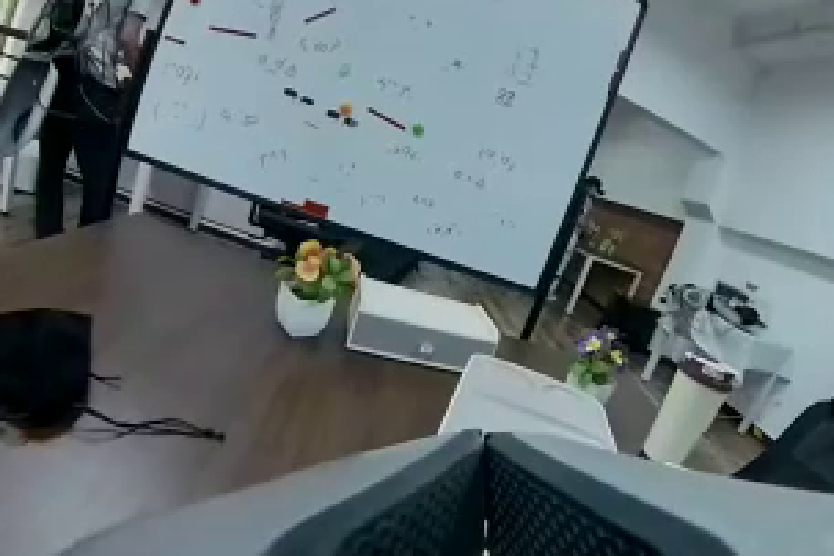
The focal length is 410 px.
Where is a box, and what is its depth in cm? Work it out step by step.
Pixel: (403, 326)
Edge pixels: (349, 311), (496, 347)
Size in the image = sqrt((496 - 349)^2 + (347 - 311)^2) = 151 px
True size: about 24.5 cm
Depth = focal length * true size / size in the image = 410 * 24.5 / 151 = 66.5 cm
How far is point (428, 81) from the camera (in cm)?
97.7
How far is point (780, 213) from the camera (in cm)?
298.4
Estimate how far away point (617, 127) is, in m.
4.086
